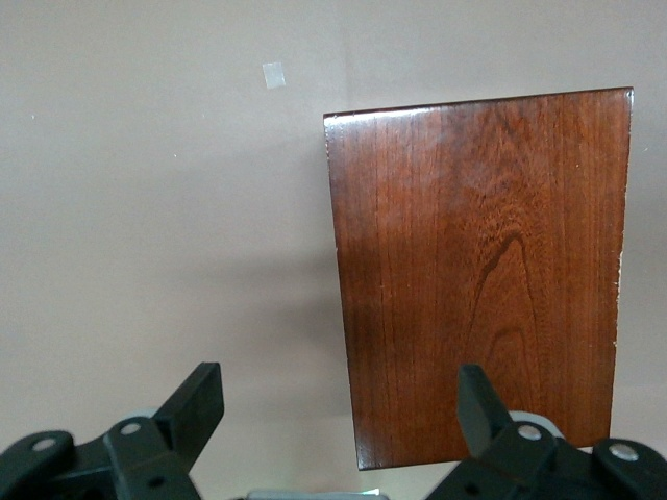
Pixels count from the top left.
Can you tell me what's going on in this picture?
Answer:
A glossy reddish-brown wooden panel sits on a plain pale surface, with two black gripper fingers reaching in from the bottom of the view.
Say the depth of the spot at x=625, y=183. Report lengths in centimeters.
Answer:
Approx. 34.8 centimeters
What's the distance from my viewpoint to the point at x=479, y=272 in centimeters?
Answer:
Approx. 36.1 centimeters
Find the depth of the spot at x=553, y=393. Report lengths in centimeters.
Answer:
Approx. 39.1 centimeters
Please identify which of the spot at x=581, y=113 and the spot at x=275, y=340 is nearest the camera.
Answer:
The spot at x=581, y=113
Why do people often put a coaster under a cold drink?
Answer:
It keeps moisture from the glass from leaving marks on the table.
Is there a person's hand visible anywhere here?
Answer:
No, there isn't.
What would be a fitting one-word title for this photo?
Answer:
Woodgrain
